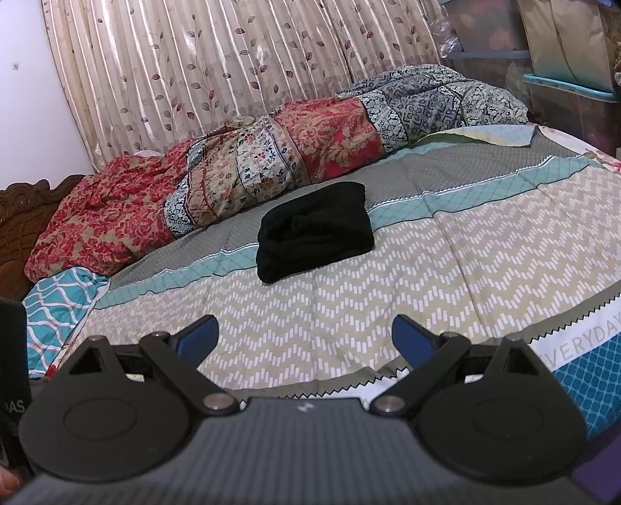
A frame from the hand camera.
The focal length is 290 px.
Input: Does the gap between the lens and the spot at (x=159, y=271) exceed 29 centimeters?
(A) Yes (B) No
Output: A
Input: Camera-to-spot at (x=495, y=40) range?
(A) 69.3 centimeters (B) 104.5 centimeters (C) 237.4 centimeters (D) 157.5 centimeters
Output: A
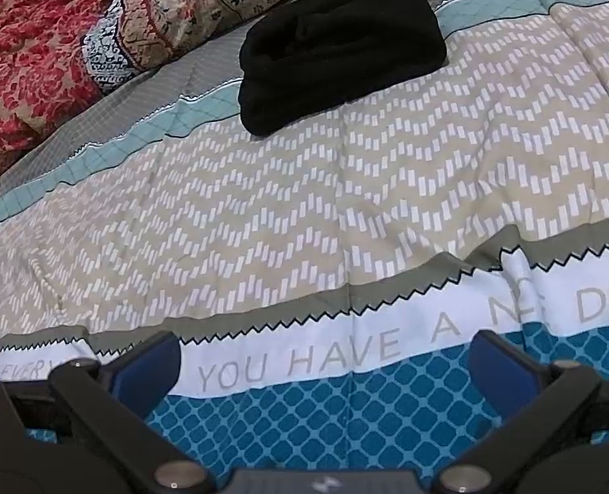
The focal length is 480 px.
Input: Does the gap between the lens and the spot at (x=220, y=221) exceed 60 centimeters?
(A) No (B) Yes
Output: A
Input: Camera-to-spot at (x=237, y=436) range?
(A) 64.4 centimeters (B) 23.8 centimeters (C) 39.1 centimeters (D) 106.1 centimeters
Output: B
